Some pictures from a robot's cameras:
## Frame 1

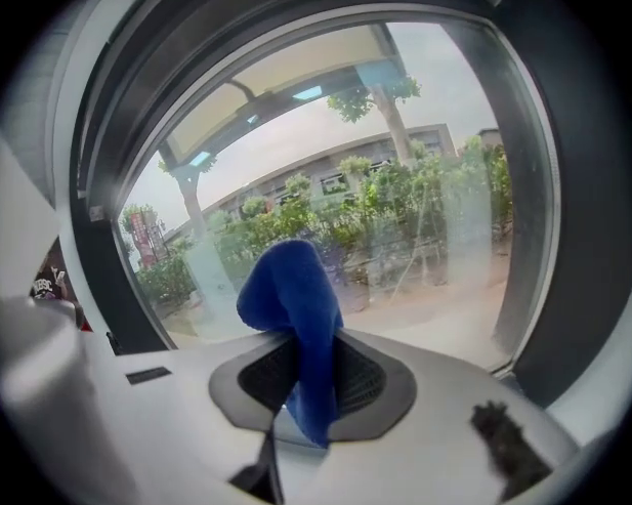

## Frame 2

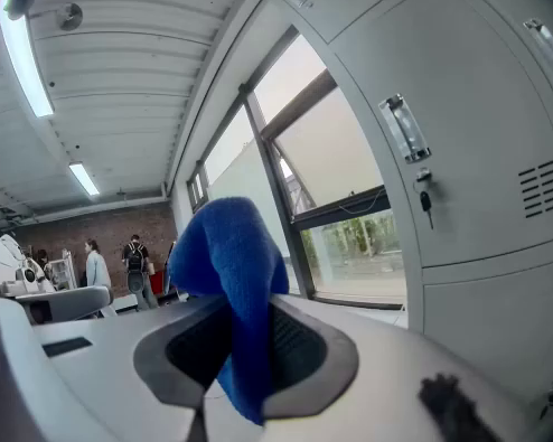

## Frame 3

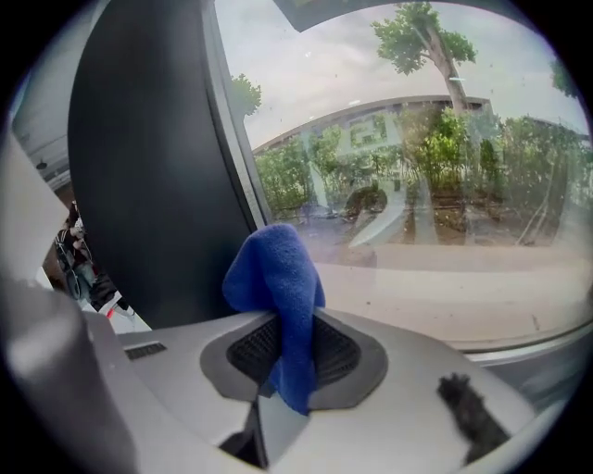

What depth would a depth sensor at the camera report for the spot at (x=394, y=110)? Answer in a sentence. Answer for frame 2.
From the lens, the spot at (x=394, y=110) is about 0.211 metres away.
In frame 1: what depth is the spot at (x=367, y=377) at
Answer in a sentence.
The picture puts the spot at (x=367, y=377) at a depth of 0.059 metres.
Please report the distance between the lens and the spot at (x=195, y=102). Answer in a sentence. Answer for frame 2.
The spot at (x=195, y=102) appears at a camera distance of 1.537 metres.
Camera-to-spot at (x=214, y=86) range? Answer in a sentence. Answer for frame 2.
The depth of the spot at (x=214, y=86) is 1.370 metres.
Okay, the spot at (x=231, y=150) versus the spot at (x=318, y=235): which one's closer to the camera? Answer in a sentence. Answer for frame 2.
Between the spot at (x=318, y=235) and the spot at (x=231, y=150), the nearer to the camera turns out to be the spot at (x=318, y=235).
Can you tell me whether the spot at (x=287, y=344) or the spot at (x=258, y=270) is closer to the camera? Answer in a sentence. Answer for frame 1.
For the spot at (x=287, y=344) versus the spot at (x=258, y=270), closer to the camera is the spot at (x=287, y=344).
